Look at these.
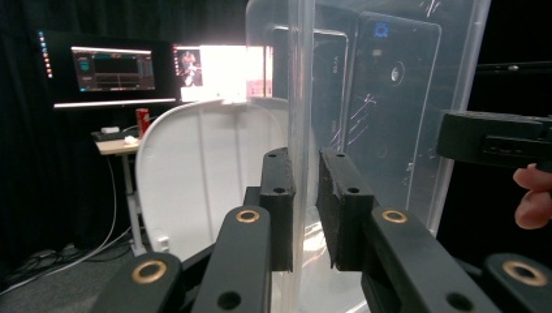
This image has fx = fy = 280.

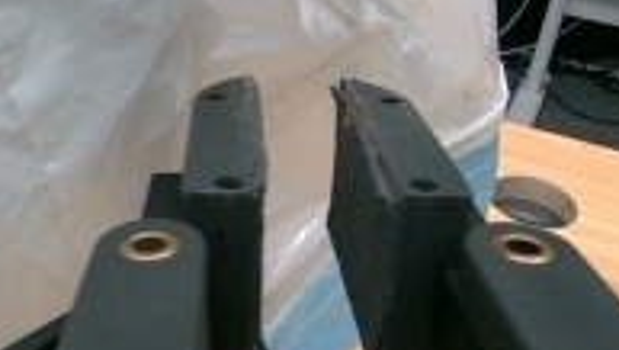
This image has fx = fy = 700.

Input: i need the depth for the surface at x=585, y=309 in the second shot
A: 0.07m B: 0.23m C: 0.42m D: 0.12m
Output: A
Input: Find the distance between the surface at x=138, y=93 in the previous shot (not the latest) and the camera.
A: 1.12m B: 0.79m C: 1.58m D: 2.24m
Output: C
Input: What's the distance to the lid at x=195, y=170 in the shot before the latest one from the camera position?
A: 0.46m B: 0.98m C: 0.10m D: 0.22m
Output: D
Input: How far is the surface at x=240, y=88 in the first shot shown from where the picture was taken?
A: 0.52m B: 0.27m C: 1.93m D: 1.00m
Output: C
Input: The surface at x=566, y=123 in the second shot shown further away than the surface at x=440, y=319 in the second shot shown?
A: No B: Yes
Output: B
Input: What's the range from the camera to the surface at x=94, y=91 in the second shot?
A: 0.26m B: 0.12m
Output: B
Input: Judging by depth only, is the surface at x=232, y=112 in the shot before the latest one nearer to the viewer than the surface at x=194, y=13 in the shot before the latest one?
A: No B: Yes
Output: B
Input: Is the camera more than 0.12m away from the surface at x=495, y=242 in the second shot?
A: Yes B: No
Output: B
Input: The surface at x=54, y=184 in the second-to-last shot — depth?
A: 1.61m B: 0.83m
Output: A
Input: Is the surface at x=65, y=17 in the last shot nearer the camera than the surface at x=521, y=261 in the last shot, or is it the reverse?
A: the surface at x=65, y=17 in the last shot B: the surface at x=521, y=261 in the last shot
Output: B
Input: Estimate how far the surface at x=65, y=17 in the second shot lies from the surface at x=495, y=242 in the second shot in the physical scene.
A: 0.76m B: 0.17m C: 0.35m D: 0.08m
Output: D
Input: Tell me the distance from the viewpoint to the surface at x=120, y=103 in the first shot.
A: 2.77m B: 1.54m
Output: B
